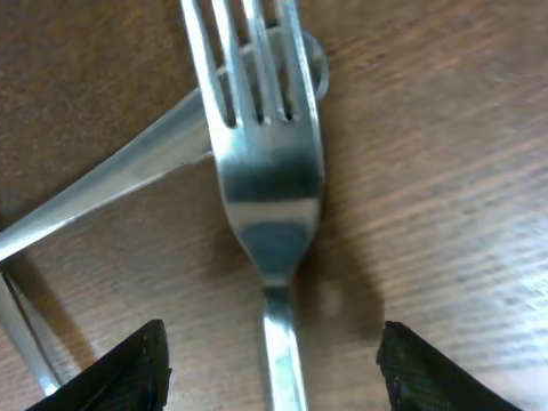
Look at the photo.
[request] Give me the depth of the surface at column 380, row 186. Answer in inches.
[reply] About 4 inches.
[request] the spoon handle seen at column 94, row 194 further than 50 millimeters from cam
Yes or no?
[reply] Yes.
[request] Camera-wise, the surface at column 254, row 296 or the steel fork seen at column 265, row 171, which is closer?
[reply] The steel fork seen at column 265, row 171.
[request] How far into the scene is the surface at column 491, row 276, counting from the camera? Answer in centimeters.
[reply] About 9 centimeters.
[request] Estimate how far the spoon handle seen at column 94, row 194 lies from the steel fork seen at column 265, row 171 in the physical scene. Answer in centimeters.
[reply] About 5 centimeters.
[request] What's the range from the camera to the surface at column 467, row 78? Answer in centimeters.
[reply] About 8 centimeters.
